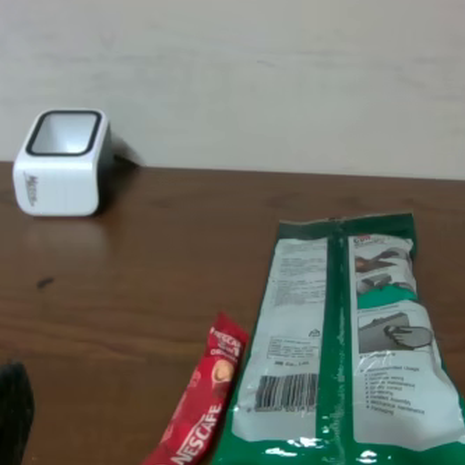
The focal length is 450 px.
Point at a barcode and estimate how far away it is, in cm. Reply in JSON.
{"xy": [286, 391], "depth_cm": 27.1}
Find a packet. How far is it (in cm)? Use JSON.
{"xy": [211, 381], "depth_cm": 29.4}
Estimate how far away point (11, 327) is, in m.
0.349
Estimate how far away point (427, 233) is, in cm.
49.3
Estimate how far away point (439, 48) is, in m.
0.537
